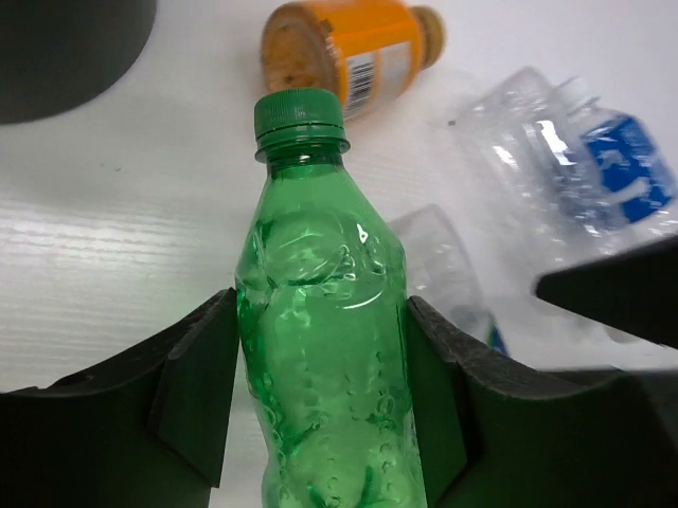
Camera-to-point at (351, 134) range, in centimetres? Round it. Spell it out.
Twenty-seven centimetres
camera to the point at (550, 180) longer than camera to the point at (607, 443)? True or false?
True
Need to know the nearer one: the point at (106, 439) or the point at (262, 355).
The point at (106, 439)
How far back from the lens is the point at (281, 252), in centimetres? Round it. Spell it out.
Twelve centimetres
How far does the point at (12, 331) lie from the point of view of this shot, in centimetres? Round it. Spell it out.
Nineteen centimetres
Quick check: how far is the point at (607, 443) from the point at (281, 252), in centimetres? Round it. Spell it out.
Ten centimetres
